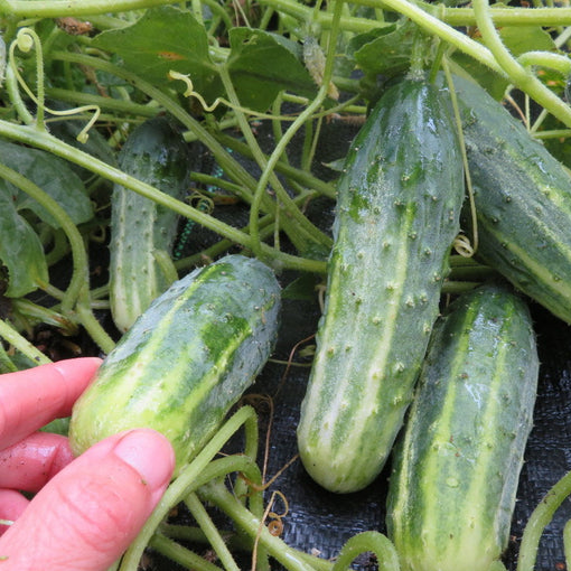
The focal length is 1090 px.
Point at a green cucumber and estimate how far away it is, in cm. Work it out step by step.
Pixel: (381, 283)
Edges: (337, 492), (424, 82)
Apparent size = sqrt((424 - 337)**2 + (492 - 82)**2) = 419 px
True size ~ 12.0 cm
Distance = focal length * true size / apparent size = 1090 * 12.0 / 419 = 31.2 cm
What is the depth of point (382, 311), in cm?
30.7
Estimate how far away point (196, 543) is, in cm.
31.5
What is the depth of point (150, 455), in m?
0.251
